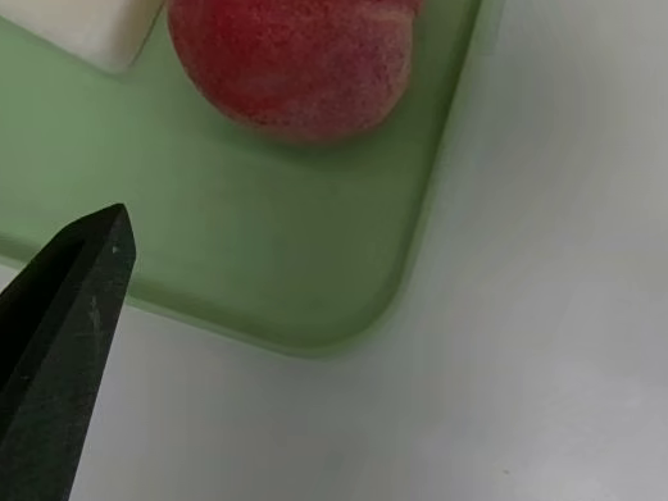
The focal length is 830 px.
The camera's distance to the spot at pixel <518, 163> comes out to 263 millimetres.
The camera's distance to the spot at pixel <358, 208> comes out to 270 millimetres.
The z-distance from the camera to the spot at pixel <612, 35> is 256 millimetres.
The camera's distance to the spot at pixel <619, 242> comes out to 257 millimetres.
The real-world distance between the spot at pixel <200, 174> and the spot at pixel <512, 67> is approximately 107 millimetres.
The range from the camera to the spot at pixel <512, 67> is 262 millimetres.
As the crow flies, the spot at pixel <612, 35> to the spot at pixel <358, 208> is 96 millimetres.
